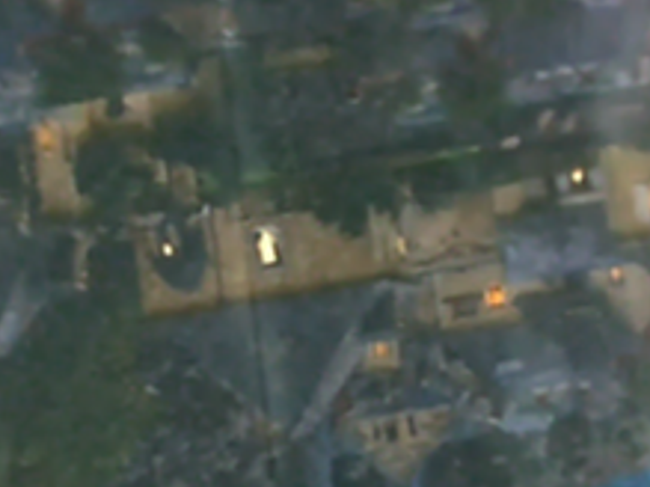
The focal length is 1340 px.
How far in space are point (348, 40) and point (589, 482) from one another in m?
0.109

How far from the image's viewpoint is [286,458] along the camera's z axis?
0.292m

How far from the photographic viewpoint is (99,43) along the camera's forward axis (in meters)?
0.295

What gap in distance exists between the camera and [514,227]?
0.298 meters

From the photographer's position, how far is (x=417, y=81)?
299mm

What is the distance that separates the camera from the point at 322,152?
29.6 centimetres

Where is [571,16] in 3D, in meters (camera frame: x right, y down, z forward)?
(0.053, -0.049, 0.301)

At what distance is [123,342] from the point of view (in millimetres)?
291

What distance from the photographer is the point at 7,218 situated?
11.48 inches

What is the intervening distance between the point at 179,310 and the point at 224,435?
0.096 feet

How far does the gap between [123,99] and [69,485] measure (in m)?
0.086

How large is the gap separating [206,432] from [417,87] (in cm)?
8.8

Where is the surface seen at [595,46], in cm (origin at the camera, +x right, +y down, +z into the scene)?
(5.8, -4.2, 30.1)

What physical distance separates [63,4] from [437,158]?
8.9 centimetres

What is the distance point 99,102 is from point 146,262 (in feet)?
0.121

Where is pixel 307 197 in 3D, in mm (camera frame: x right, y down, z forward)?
(-4, -10, 296)

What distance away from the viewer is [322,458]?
0.292 m

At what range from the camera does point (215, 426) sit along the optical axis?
29.1cm
